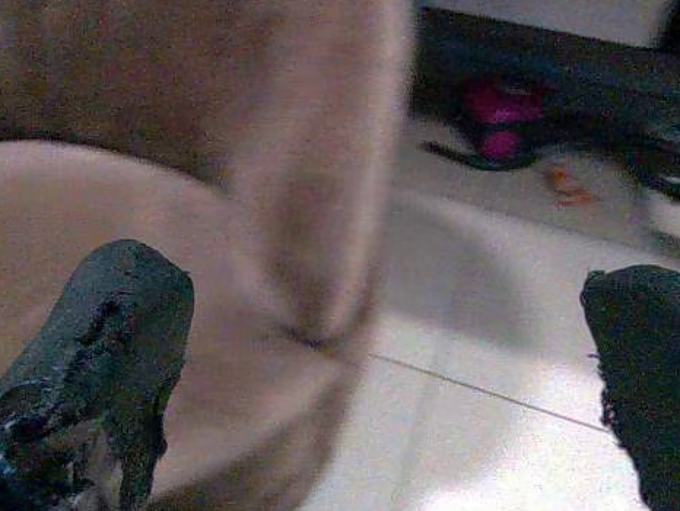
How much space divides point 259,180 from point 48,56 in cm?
43.9

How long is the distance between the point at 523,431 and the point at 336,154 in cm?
67.4

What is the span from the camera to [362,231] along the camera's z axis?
1.717ft

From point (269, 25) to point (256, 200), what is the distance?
0.20m

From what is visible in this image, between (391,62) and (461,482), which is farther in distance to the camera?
(461,482)

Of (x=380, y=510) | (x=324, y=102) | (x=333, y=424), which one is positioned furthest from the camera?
(x=380, y=510)

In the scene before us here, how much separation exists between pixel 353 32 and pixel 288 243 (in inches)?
7.89

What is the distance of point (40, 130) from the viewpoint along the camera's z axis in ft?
2.79

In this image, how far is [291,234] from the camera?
1.699ft

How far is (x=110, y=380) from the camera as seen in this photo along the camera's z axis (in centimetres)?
6.8

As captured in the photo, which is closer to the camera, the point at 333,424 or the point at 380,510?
the point at 333,424

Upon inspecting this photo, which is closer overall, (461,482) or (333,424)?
(333,424)

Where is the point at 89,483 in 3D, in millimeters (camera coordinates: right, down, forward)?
(-26, 23, 62)

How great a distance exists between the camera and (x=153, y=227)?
2.312 ft

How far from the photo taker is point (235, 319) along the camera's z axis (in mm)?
614

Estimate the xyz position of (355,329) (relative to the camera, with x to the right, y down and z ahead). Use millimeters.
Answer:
(17, 79, 643)

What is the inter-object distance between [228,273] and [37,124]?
0.41m

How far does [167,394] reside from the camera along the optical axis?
87 mm

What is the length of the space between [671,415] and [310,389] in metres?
0.53

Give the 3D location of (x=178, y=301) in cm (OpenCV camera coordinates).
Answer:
(-2.4, 0.7, 9.1)

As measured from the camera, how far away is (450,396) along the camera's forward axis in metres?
1.02

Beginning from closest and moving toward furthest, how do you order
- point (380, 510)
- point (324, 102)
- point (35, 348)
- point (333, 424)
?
point (35, 348) < point (324, 102) < point (333, 424) < point (380, 510)

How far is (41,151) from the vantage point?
2.703 feet
